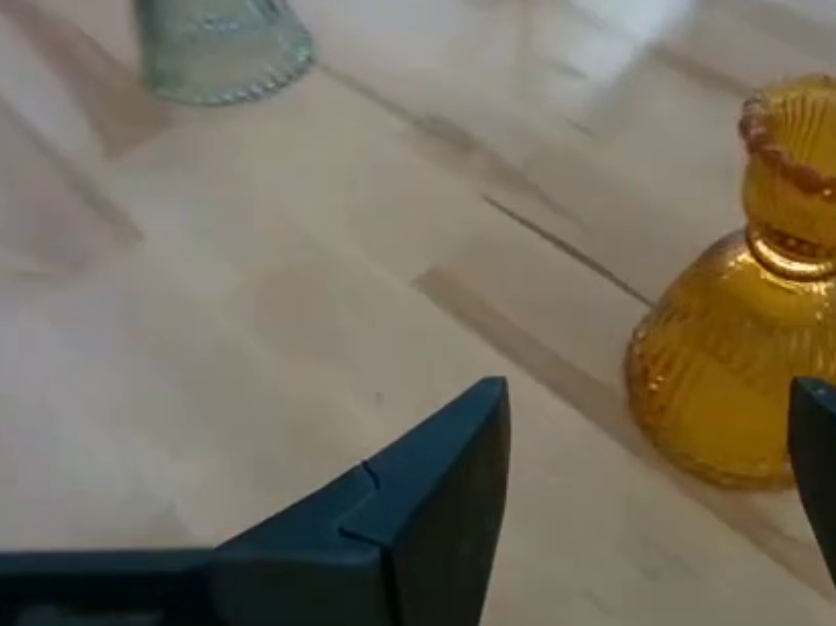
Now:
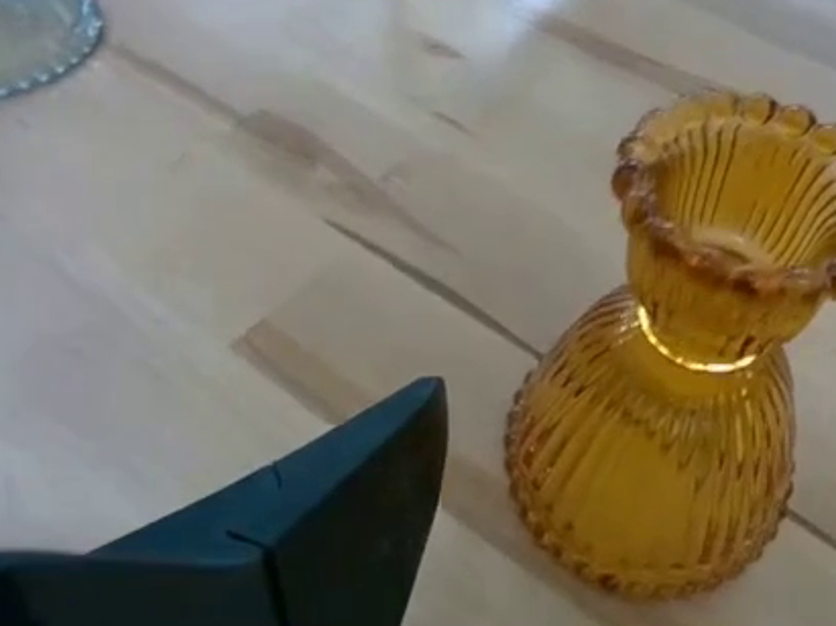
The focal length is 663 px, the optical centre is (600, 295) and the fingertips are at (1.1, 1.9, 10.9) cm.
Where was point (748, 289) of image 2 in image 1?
[831, 190]
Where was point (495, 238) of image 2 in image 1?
[615, 215]
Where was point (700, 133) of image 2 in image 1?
[800, 100]
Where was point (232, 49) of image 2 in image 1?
[407, 68]
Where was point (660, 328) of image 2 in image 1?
[763, 234]
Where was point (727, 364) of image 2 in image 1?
[811, 265]
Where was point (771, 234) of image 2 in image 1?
out of view
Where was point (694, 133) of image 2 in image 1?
[796, 99]
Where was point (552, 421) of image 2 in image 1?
[669, 337]
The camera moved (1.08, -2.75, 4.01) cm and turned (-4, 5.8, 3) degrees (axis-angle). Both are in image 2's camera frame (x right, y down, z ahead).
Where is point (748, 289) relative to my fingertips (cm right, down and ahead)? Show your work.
In image 1: (831, 190)
Lens distortion: small
Without the rotation = (831, 190) rotated by (4, -5.8, -3) degrees = (754, 136)
Shift in y = 136 - 289 = -153 px
Pixels from centre = 136 - 295 = -159 px
Depth = (focal length * move down - pixels from centre * move ahead) / shift = (663 * (-2.75) - (-159) * 4.01) / (-153) = (-1823.25 - (-637.59)) / (-153) = -1185.66 / (-153) = 7.7 cm
Right of the camera = (x - centre x) * depth / focal length = (748 - 600) * 7.7 / 663 = 1.7 cm
Down from the camera = (y - centre y) * depth / focal length = (289 - 295) * 7.7 / 663 = -0.1 cm
Offset = (right, down, depth) - fingertips = (1.7, -0.1, 7.7) - (1.1, 1.9, 10.9) = (0.6, -2.0, -3.2) cm
Is that point where the fingertips would close? no
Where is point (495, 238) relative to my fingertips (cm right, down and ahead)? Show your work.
In image 1: (615, 215)
Lens distortion: small
Without the rotation = (615, 215) rotated by (4, -5.8, -3) degrees = (542, 168)
Shift in y = 168 - 238 = -70 px
Pixels from centre = 168 - 295 = -127 px
Depth = (focal length * move down - pixels from centre * move ahead) / shift = (663 * (-2.75) - (-127) * 4.01) / (-70) = (-1823.25 - (-509.27)) / (-70) = -1313.98 / (-70) = 18.8 cm
Right of the camera = (x - centre x) * depth / focal length = (495 - 600) * 18.8 / 663 = -3.0 cm
Down from the camera = (y - centre y) * depth / focal length = (238 - 295) * 18.8 / 663 = -1.6 cm
Offset = (right, down, depth) - fingertips = (-3.0, -1.6, 18.8) - (1.1, 1.9, 10.9) = (-4.1, -3.5, 7.9) cm
Is that point where the fingertips would close? no
